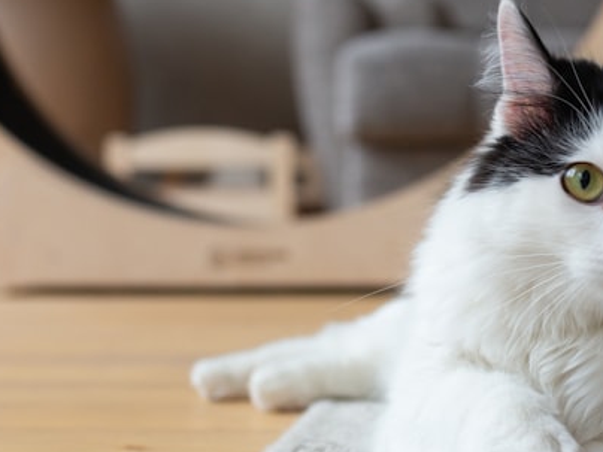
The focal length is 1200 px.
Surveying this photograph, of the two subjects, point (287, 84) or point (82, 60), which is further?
point (287, 84)

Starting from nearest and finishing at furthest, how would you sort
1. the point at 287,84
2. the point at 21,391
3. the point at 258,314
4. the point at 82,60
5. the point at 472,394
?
the point at 472,394, the point at 21,391, the point at 258,314, the point at 82,60, the point at 287,84

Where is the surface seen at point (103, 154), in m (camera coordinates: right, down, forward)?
(-0.51, -0.19, 3.21)

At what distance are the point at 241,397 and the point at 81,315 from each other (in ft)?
2.34

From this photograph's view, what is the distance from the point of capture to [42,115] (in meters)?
2.32

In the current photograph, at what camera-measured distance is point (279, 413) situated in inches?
46.3

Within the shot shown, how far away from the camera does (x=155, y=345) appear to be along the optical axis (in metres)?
1.61

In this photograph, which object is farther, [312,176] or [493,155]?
[312,176]

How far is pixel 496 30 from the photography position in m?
0.89

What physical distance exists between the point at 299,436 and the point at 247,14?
3.14m

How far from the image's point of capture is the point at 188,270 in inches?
81.1

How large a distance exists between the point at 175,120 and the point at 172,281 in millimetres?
2041

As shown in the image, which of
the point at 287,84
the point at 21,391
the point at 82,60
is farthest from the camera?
the point at 287,84

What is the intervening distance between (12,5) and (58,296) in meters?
1.21

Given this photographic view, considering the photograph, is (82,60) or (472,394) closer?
(472,394)

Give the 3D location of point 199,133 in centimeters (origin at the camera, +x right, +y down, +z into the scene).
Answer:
(-27, -25, 327)

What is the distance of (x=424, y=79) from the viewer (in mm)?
2596

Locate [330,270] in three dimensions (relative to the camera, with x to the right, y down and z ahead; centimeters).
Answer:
(5, 7, 201)

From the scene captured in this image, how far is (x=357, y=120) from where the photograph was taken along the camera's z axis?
2636mm

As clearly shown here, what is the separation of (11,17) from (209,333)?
1.67 meters

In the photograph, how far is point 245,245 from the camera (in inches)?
80.4

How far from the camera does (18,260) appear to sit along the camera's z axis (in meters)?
2.11

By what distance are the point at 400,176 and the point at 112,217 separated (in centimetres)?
83
